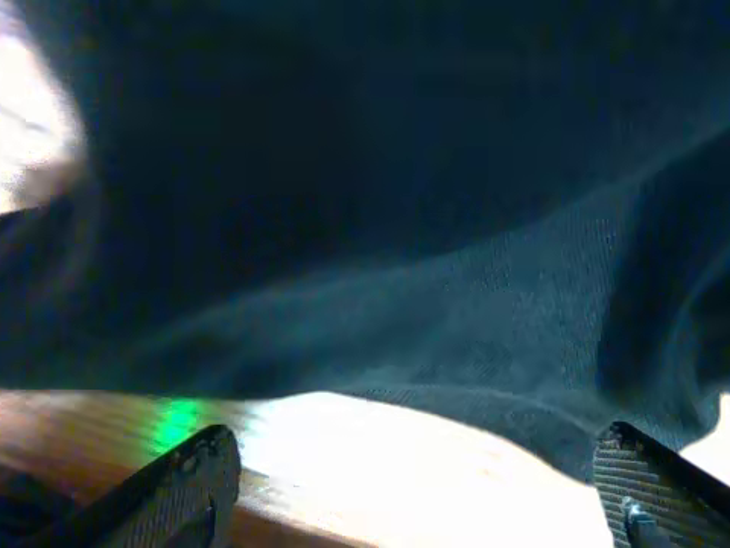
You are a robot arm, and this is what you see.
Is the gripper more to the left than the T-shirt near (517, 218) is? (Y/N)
Y

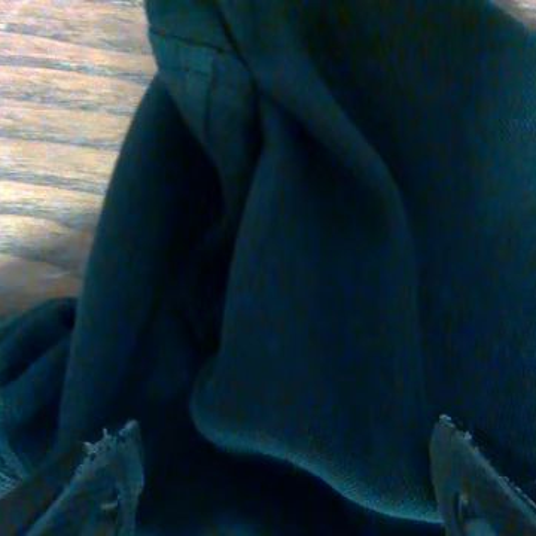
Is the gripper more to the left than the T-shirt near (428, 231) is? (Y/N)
Y

